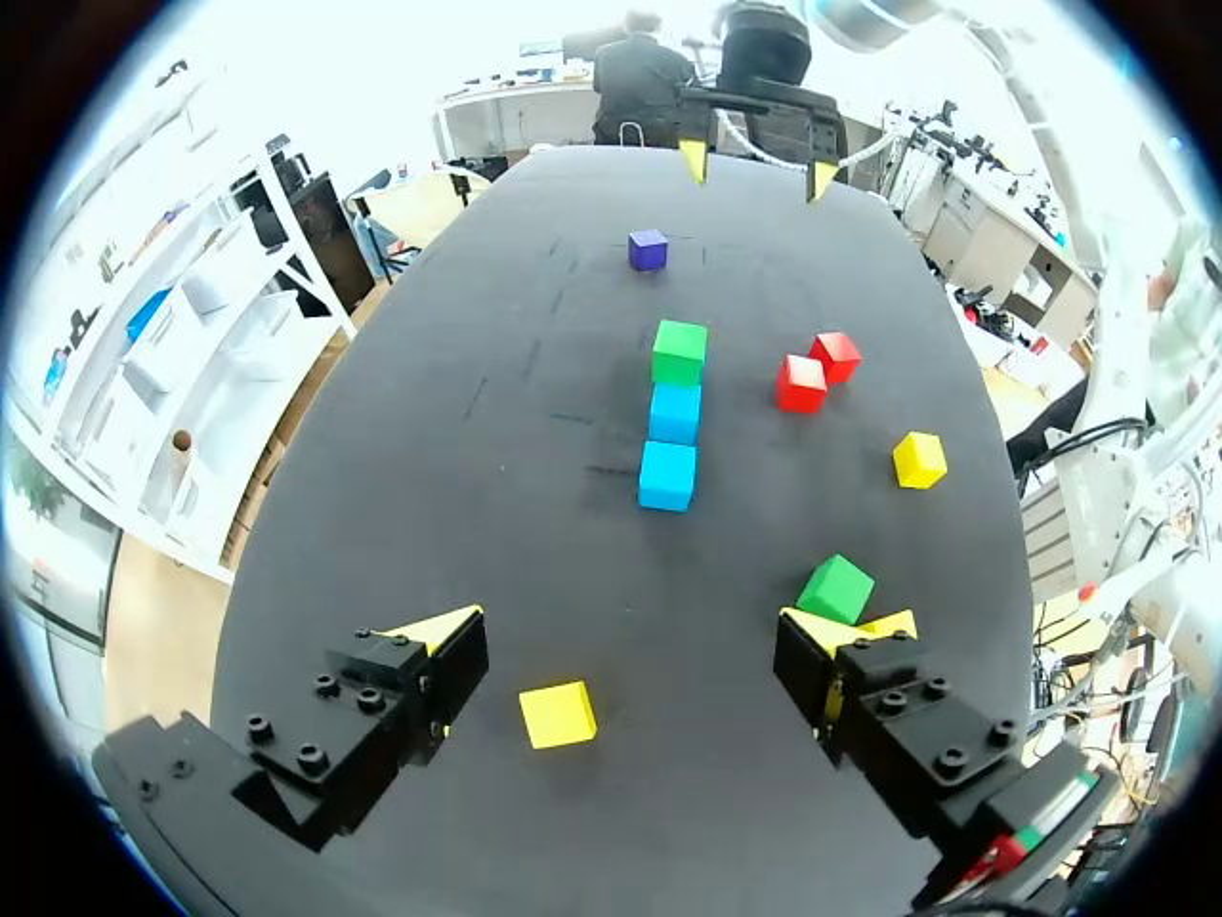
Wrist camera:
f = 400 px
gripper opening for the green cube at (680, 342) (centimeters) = 3.1
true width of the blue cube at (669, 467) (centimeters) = 3.0
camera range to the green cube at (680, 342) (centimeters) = 23.5
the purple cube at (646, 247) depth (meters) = 0.342
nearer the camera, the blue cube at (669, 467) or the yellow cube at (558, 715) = yellow cube
